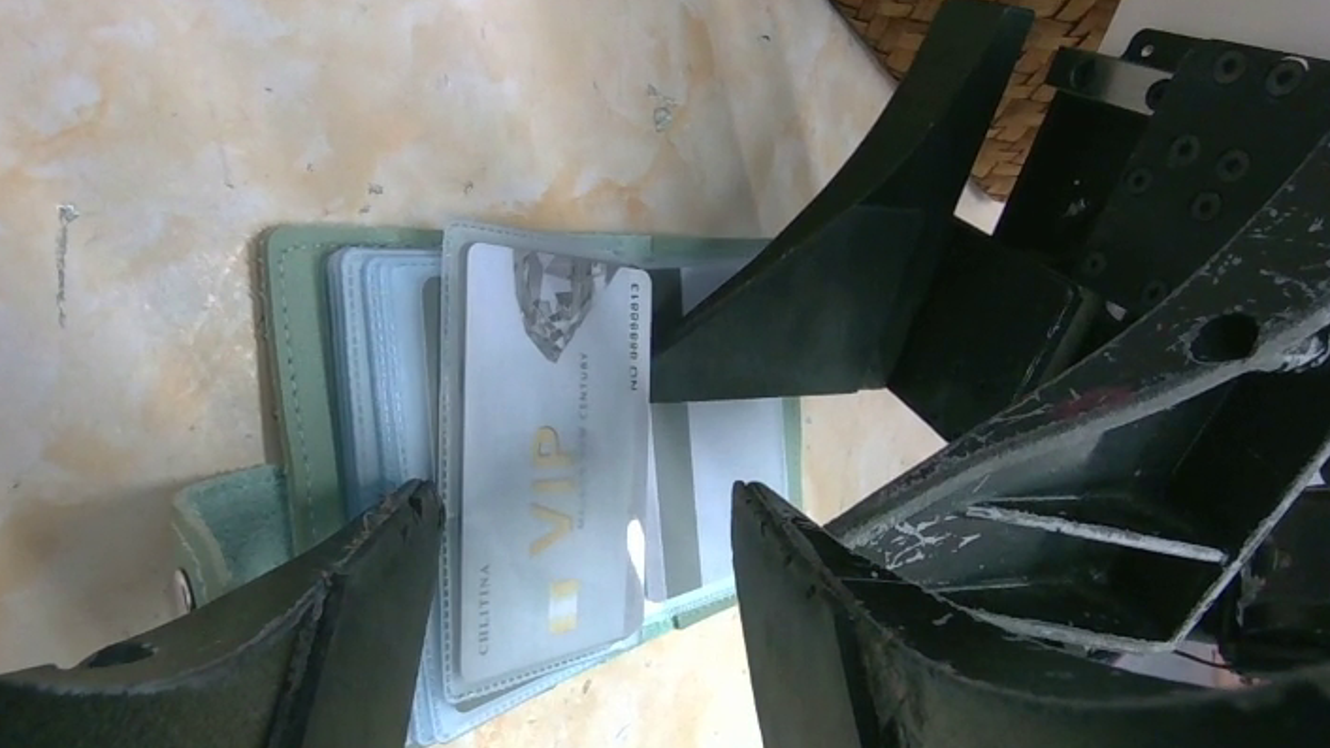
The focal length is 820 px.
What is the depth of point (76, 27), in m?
0.122
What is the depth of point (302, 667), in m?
0.081
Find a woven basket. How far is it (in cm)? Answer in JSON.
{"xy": [897, 2], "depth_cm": 26.1}
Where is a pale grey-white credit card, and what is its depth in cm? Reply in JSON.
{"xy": [558, 308], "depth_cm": 17.3}
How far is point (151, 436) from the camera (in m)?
0.130
